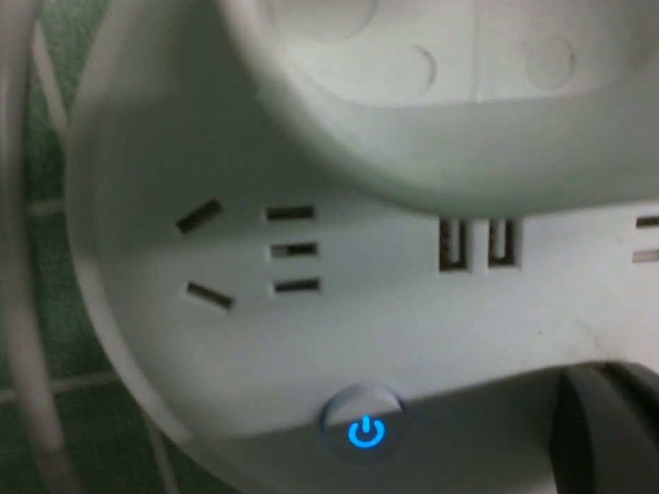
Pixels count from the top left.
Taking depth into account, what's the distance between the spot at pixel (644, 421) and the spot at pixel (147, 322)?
8.1 centimetres
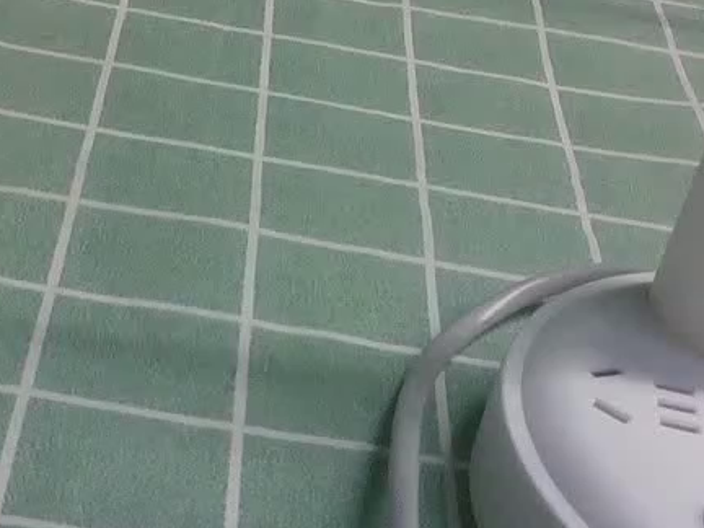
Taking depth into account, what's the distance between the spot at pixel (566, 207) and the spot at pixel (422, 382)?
10.7 centimetres
